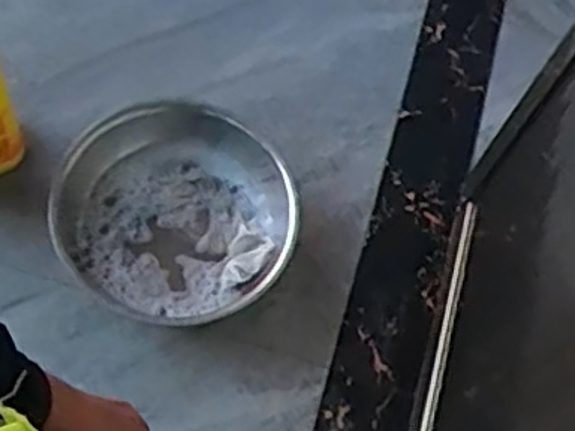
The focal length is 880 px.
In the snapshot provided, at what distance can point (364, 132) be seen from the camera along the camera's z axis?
174.9 cm

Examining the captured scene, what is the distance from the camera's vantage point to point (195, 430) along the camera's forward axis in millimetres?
1426

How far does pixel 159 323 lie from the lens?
1454 mm

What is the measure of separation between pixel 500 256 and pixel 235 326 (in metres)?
0.478

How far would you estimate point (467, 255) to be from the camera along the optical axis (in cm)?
153.3

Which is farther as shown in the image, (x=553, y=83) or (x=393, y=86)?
(x=393, y=86)

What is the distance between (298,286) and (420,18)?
2.275 feet

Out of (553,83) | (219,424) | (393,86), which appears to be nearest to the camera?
(553,83)

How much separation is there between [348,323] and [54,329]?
0.509 m

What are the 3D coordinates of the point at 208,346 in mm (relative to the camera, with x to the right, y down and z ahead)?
(-131, 219, 1469)

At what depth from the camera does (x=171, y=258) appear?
5.131 feet

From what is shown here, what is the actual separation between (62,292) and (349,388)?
0.522 meters

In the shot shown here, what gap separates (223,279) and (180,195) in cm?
17.7

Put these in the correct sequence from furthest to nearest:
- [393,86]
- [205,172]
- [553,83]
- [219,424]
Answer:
[393,86] → [205,172] → [219,424] → [553,83]

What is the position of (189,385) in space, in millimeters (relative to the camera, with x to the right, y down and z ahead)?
(-161, 278, 1441)

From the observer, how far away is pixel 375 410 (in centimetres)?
148.4

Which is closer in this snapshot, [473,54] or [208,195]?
[208,195]

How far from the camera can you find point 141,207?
1.591 meters

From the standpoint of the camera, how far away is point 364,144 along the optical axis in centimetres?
174.4

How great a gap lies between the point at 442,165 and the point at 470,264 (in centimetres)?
29.3

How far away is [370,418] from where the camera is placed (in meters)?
1.476

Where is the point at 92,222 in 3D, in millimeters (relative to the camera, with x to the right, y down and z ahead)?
(-352, 12, 1583)

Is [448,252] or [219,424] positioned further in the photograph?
[448,252]
